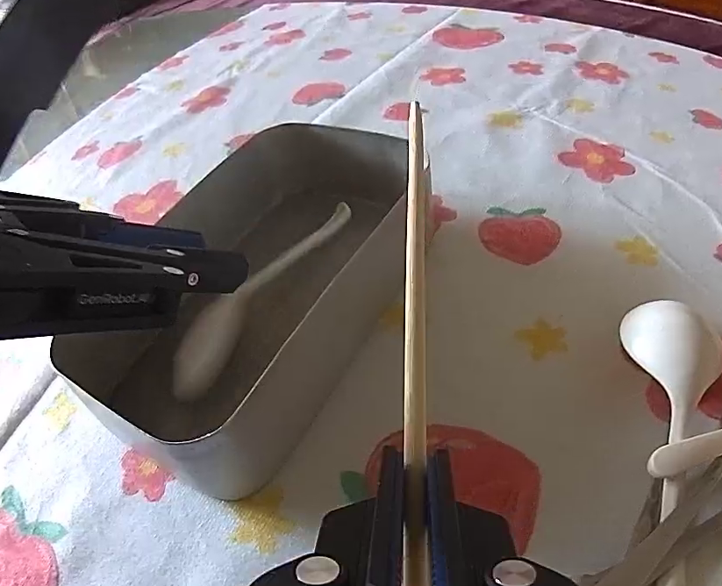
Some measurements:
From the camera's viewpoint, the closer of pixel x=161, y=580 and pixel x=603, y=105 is pixel x=161, y=580.
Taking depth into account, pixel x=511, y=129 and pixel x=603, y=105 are 9.6 centimetres apart.
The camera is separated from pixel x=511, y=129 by 39.1 centimetres.
